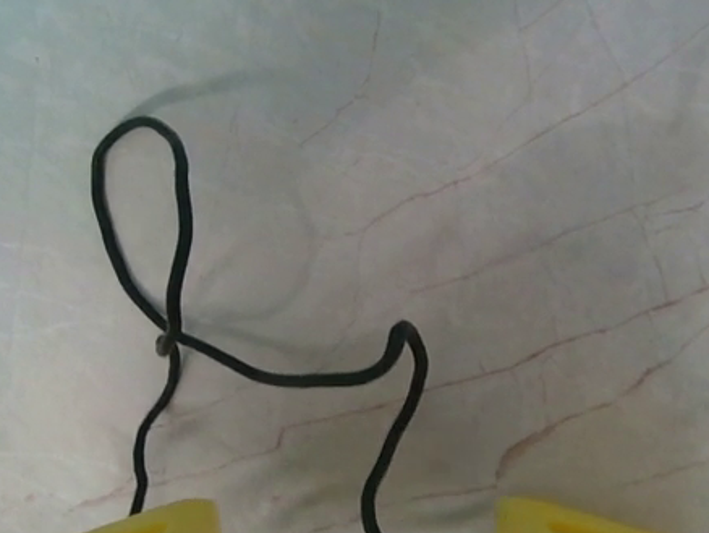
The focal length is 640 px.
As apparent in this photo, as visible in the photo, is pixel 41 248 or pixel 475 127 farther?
pixel 41 248

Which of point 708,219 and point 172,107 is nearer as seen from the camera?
point 708,219

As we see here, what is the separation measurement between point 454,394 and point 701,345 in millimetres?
33

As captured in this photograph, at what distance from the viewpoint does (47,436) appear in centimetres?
11.8

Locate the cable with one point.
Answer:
[274,378]

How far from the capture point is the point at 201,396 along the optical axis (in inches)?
4.17

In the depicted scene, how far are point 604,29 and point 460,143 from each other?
0.074 ft

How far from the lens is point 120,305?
109mm

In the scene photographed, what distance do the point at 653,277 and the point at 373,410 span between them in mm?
44

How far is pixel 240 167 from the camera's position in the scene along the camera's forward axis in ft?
0.327

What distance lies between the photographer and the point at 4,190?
0.115m

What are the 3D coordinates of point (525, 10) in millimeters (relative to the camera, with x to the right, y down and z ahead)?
(22, -33, 84)

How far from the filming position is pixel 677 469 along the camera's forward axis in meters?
0.084

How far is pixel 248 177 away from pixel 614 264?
0.055 meters

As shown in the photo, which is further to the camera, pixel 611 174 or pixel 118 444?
pixel 118 444

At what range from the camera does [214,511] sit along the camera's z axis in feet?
0.293

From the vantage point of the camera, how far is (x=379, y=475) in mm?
97

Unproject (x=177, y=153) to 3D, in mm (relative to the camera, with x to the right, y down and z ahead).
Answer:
(-29, -18, 103)
